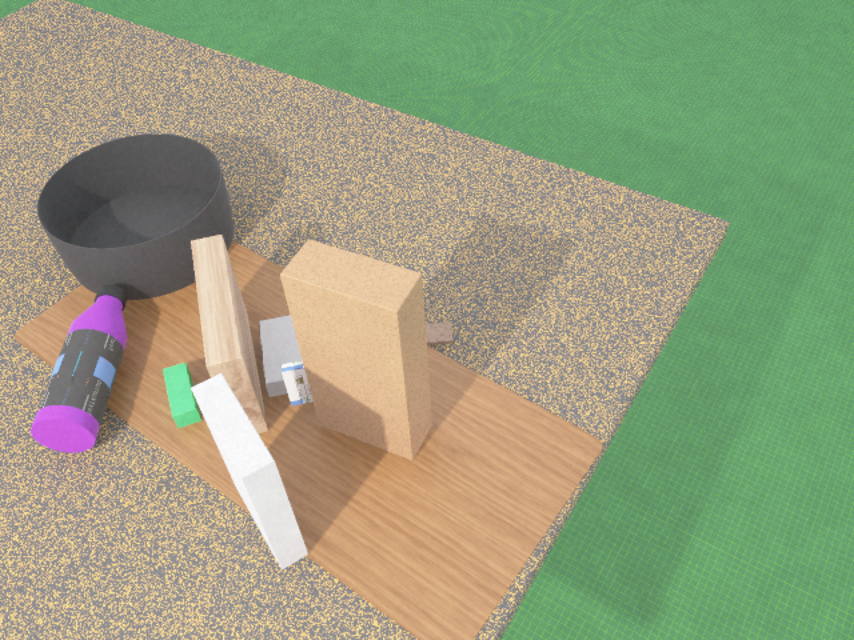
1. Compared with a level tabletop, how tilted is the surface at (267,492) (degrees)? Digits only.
90
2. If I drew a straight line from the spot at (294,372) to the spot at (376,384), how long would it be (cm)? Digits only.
11.1
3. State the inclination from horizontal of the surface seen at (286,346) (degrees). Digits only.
0
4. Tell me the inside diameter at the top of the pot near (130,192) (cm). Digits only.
19.4
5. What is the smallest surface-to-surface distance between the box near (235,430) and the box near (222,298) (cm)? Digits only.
4.3
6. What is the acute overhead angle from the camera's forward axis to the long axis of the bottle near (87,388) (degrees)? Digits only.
2
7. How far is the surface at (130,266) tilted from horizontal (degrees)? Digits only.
89
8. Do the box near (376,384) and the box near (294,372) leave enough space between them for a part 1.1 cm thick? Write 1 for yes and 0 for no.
1
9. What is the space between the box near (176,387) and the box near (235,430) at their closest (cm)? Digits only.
8.4
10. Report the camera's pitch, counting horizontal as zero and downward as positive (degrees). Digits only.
49
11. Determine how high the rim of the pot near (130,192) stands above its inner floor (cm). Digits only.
7.2
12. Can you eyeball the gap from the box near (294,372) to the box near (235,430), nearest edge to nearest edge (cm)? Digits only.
7.5
